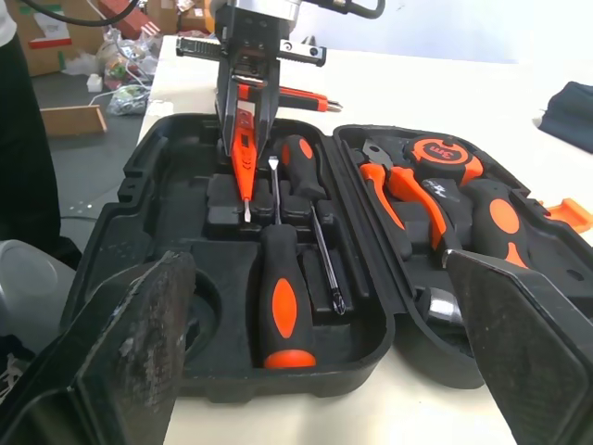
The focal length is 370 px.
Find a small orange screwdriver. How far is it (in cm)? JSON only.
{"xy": [244, 153], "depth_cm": 26.4}
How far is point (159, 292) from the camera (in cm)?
7.4
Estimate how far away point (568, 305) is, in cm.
6.4
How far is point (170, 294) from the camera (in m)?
0.08
